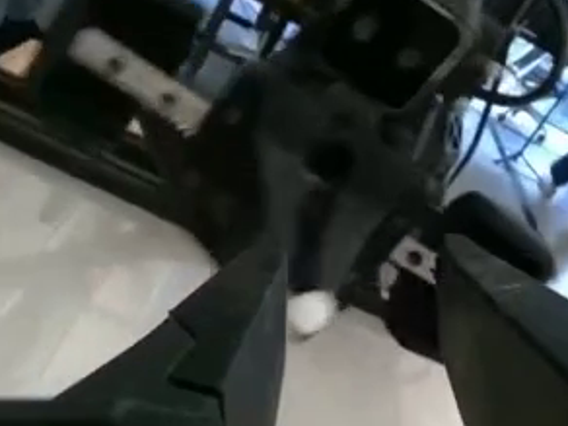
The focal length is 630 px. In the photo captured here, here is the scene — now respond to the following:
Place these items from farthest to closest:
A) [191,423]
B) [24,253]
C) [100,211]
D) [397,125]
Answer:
[100,211] → [24,253] → [397,125] → [191,423]

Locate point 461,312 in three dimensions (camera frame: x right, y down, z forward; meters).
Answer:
(0.026, 0.014, 0.092)

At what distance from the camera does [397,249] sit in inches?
8.71

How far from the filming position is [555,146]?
171.05 inches

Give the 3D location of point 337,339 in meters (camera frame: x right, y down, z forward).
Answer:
(0.042, 0.096, 0.493)

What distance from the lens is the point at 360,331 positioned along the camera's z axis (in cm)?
51.4

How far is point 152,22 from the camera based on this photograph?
19.9 centimetres

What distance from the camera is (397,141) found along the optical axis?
21.6 cm

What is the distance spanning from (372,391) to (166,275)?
0.170m

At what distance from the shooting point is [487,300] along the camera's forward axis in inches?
3.24

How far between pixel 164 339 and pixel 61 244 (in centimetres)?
39.4

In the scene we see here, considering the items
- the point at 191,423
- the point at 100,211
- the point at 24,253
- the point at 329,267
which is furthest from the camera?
the point at 100,211

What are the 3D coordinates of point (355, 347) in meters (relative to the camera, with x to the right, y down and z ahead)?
(0.055, 0.102, 0.494)

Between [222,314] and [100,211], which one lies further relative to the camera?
[100,211]

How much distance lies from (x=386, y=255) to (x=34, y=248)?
290 mm

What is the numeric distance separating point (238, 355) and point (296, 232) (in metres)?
0.095

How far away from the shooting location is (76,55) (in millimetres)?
198

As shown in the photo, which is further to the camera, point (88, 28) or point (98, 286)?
point (98, 286)

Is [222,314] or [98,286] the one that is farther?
[98,286]

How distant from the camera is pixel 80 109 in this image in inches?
8.44

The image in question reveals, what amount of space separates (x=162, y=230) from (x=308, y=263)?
364 mm

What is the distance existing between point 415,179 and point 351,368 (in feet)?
0.988

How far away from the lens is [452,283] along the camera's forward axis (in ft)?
0.317
